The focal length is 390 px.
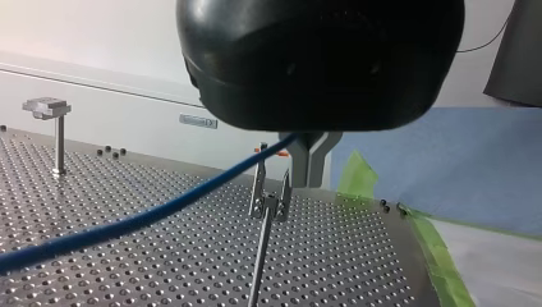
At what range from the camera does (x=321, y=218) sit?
606 millimetres

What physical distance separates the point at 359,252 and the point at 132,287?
0.948 feet

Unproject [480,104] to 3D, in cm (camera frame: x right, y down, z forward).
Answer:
(67.2, -20.2, 128.2)

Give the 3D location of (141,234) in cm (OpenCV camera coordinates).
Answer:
(-16.1, 8.3, 46.7)

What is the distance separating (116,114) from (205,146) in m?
0.292

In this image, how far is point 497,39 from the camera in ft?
3.991

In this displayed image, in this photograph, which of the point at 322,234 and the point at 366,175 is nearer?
the point at 322,234

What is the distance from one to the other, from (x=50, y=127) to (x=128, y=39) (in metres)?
0.396

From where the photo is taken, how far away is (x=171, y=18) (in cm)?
132.7

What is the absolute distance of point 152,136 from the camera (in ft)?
4.017

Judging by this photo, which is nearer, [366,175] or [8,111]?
[366,175]

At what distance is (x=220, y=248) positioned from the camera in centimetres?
46.8

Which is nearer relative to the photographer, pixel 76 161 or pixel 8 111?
pixel 76 161

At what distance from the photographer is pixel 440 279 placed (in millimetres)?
489

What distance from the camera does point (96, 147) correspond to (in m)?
0.740

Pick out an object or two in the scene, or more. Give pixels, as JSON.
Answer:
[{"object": "single blue cable", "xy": [159, 210]}]

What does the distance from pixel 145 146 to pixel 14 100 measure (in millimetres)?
442

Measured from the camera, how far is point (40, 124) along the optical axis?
1.253 meters
